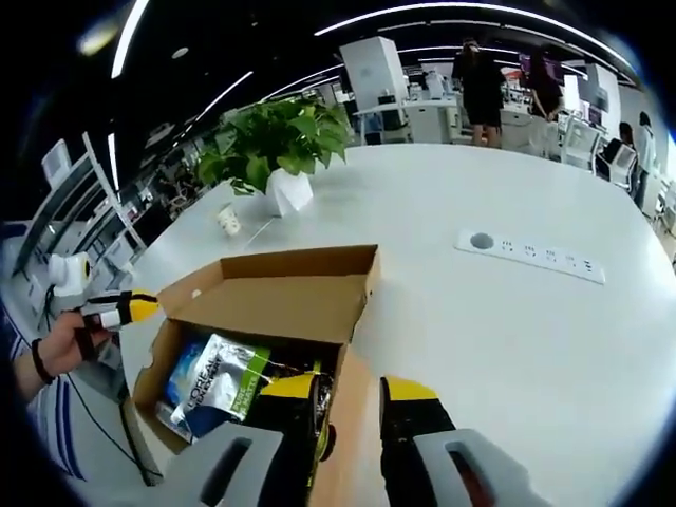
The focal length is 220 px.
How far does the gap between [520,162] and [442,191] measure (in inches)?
15.29

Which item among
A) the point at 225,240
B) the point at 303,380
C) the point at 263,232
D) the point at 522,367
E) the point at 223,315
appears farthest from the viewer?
the point at 225,240

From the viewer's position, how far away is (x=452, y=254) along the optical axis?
1.034 ft

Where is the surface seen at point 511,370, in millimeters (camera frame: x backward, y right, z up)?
(-175, 176, -106)

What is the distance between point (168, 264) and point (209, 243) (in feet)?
0.775

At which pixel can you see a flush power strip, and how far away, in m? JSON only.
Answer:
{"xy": [528, 257], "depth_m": 0.264}

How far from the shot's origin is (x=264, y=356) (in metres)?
0.198

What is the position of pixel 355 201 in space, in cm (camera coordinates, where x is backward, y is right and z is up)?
(-51.3, 1.9, 16.8)

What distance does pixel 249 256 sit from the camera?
1.172 feet

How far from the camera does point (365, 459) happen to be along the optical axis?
0.158 m

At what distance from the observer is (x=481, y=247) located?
0.307 m

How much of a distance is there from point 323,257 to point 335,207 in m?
0.237

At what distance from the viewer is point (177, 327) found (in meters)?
0.265

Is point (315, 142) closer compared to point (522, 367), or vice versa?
point (522, 367)

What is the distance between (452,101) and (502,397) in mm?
3441

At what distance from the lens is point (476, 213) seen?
0.367 metres

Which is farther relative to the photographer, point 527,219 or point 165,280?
point 165,280

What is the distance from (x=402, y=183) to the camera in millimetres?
524

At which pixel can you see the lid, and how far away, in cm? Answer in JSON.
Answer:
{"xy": [280, 301], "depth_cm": 25.7}
